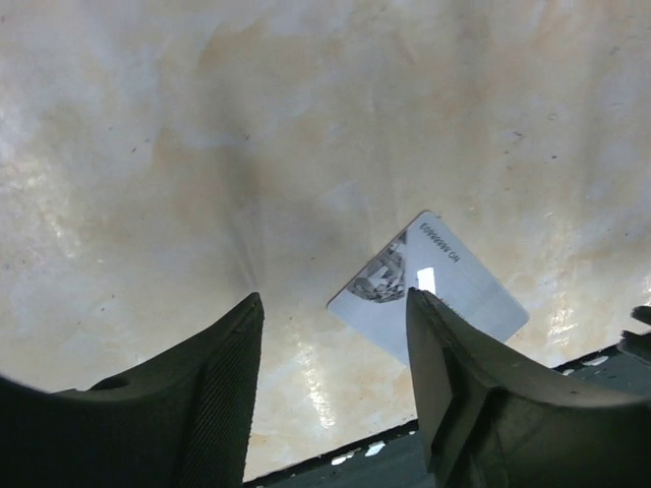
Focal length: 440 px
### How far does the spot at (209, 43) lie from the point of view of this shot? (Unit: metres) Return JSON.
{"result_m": 0.118}

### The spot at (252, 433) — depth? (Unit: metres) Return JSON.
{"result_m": 0.191}

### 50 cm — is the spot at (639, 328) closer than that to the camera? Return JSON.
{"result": true}

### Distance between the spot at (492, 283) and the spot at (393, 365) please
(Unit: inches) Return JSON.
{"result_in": 2.2}

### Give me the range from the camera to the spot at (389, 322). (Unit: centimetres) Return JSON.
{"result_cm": 17.9}

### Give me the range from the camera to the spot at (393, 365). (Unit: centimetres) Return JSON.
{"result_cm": 19.1}

